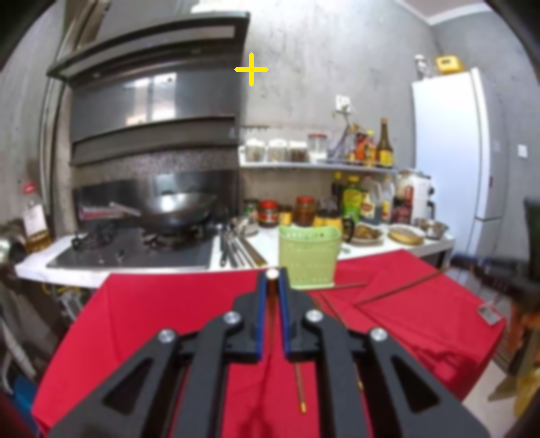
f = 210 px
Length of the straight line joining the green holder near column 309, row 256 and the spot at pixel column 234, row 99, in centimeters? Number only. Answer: 70.5
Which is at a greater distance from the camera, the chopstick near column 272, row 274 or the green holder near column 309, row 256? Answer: green holder
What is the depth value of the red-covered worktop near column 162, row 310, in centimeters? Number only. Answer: 37.0
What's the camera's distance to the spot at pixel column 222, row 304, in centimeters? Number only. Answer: 41.1
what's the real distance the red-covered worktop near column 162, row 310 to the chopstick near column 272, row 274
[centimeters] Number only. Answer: 36.8
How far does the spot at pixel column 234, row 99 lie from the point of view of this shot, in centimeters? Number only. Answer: 74.1
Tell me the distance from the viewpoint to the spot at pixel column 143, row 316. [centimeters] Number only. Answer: 34.2
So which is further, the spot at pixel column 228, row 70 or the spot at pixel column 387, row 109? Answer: spot at pixel column 387, row 109
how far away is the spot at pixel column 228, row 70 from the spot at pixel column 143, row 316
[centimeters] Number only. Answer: 91.8
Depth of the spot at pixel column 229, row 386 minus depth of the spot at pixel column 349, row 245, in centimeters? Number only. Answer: -49.1
